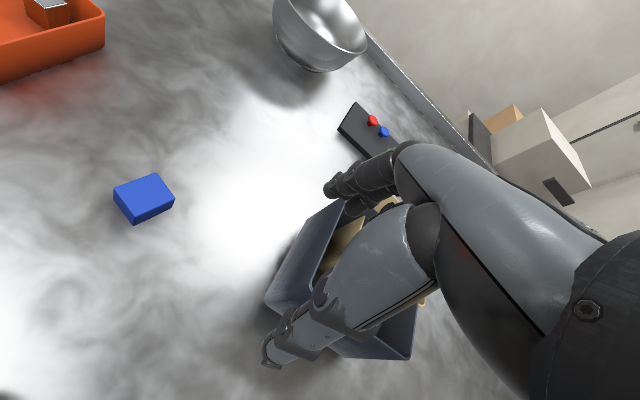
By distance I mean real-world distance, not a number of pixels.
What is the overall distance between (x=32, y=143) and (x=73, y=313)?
0.584 ft

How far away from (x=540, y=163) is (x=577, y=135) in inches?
43.54

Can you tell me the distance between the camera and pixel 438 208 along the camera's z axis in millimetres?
84

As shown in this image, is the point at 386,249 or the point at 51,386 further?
the point at 51,386

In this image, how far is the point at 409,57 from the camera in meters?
3.157

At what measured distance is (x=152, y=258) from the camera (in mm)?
298

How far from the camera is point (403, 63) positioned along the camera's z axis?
10.574 feet

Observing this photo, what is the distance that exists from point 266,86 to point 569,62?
353.6 cm

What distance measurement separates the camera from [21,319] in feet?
0.746

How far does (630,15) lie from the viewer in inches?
91.76

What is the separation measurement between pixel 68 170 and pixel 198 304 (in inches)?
7.74

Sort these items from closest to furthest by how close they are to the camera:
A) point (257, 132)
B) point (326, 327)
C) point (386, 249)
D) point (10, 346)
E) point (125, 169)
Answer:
point (386, 249) < point (326, 327) < point (10, 346) < point (125, 169) < point (257, 132)

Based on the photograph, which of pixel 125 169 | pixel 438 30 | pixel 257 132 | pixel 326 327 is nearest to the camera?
pixel 326 327

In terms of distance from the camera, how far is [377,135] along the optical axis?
633 millimetres

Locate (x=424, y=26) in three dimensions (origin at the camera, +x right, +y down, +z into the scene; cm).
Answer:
(111.3, -184.8, 290.6)

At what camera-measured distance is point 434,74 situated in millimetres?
3183

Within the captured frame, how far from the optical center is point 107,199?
11.65 inches

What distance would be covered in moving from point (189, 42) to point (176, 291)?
0.393 m

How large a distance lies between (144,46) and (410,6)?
3.249 metres

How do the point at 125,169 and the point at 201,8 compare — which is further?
the point at 201,8

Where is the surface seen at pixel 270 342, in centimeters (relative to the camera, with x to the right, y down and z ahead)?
(-2.4, 7.0, 13.4)

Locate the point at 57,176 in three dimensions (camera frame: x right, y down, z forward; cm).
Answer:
(-26.9, -2.4, 27.9)

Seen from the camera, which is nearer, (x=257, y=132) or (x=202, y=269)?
(x=202, y=269)
